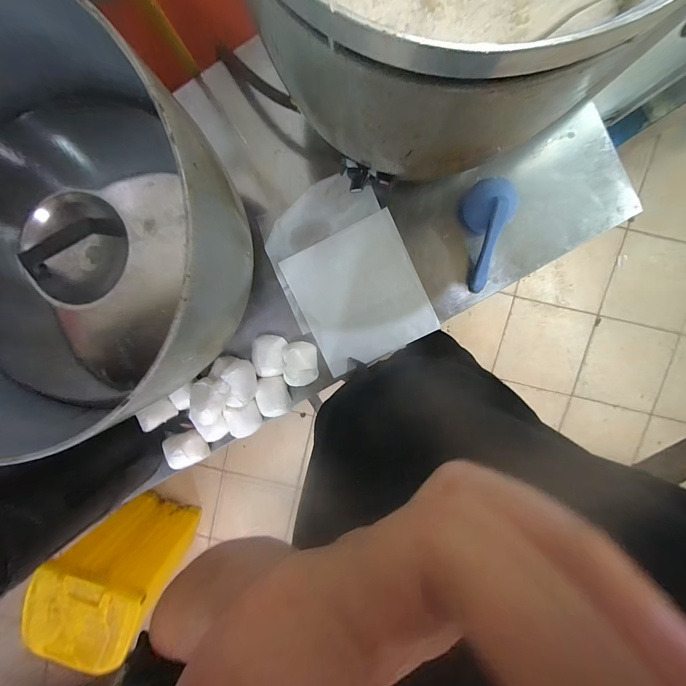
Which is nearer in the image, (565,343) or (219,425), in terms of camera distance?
(219,425)

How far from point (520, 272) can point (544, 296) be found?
3.336 ft

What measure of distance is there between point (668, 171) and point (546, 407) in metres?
1.134

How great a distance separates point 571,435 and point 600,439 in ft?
0.408

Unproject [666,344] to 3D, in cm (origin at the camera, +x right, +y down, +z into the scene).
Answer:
(152.3, 0.9, 142.4)

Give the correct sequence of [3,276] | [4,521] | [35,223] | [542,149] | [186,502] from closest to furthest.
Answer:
1. [4,521]
2. [35,223]
3. [3,276]
4. [542,149]
5. [186,502]

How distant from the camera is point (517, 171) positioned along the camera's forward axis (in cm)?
58.9

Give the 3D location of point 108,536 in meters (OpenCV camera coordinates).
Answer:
(-0.919, 0.757, 1.182)

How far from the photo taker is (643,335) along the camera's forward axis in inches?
56.34

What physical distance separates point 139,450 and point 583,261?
1.773 metres

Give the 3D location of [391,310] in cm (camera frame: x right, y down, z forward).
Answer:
(10.1, -6.9, 63.6)

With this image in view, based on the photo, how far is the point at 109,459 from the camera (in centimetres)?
52.4

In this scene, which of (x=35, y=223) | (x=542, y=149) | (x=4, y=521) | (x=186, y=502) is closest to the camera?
(x=4, y=521)

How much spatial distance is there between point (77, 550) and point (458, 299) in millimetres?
1554

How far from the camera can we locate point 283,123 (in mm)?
664

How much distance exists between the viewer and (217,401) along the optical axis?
592 millimetres

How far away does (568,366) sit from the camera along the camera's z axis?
149.1 centimetres

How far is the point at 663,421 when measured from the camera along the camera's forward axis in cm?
142.3

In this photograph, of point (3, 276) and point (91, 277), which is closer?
point (91, 277)

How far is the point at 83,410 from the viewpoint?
1.845 feet

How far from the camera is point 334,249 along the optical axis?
23.95 inches

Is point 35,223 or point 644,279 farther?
point 644,279

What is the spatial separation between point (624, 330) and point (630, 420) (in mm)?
439
